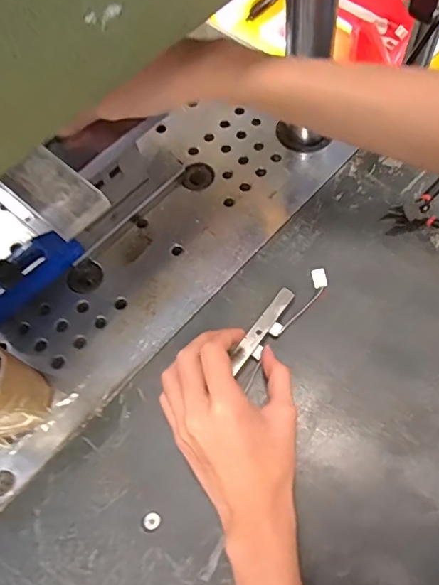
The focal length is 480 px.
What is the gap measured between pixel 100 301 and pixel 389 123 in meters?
0.295

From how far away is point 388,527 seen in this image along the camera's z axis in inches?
13.81

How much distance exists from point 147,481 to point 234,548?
94 millimetres

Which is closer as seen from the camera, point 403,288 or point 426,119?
point 426,119

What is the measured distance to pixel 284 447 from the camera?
34.2cm

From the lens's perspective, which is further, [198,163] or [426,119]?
[198,163]

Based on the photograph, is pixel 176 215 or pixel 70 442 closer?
pixel 70 442

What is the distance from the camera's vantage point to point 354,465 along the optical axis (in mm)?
373

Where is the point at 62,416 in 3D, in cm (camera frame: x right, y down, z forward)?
(-13.2, 10.7, 42.3)

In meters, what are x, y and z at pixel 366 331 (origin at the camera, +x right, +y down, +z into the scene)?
(0.135, 0.036, 0.424)

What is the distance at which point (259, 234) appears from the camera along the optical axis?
18.83 inches

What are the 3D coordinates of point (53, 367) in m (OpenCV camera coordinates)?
(-0.145, 0.068, 0.442)

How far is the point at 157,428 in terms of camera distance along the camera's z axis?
0.407 meters

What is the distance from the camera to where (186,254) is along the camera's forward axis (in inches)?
18.85

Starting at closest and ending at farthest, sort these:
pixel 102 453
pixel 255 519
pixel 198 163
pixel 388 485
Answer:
pixel 255 519
pixel 388 485
pixel 102 453
pixel 198 163

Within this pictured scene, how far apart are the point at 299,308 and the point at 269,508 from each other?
0.585 ft

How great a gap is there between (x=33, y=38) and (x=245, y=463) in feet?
0.876

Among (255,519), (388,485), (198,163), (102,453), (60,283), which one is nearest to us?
(255,519)

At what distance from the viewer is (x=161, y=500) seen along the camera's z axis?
382 millimetres

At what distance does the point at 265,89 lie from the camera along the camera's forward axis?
1.176 feet

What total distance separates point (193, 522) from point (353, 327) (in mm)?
213

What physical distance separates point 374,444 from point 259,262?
197 mm

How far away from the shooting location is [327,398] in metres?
0.400
